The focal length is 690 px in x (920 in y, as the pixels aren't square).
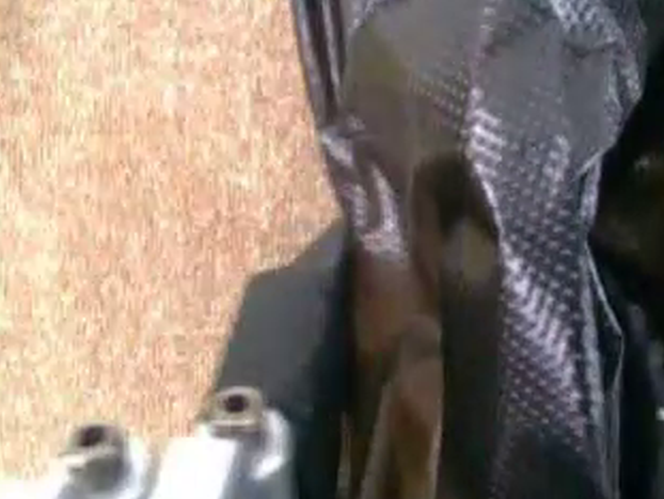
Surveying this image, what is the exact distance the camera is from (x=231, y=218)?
13.66 inches

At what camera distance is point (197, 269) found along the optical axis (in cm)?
34.1

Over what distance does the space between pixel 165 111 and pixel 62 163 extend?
5.1cm

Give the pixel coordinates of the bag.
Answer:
(571, 118)

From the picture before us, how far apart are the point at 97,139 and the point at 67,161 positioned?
0.61 inches

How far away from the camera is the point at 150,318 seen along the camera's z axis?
335 mm

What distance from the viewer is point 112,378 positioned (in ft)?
1.08

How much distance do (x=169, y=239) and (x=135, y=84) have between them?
62mm

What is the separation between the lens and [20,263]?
33.3 cm

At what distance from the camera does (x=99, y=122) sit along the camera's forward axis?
13.70 inches

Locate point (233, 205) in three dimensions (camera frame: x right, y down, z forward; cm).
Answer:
(-4.7, -1.6, 34.8)

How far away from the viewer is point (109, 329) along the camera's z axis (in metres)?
0.33

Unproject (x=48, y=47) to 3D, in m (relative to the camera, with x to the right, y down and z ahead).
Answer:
(-0.137, -0.074, 0.351)

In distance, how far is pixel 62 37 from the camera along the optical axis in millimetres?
353
